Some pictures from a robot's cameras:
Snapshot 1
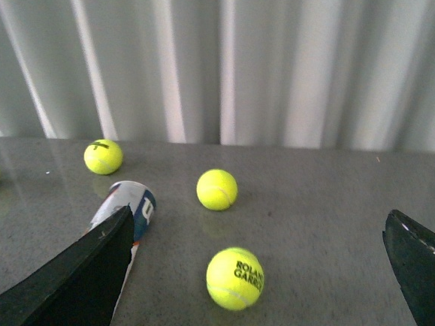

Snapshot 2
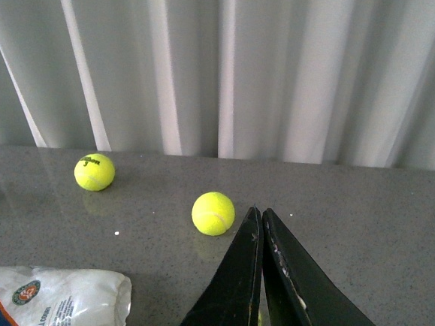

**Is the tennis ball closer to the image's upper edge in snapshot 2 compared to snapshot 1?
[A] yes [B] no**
A

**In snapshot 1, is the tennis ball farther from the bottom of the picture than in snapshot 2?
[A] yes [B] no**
B

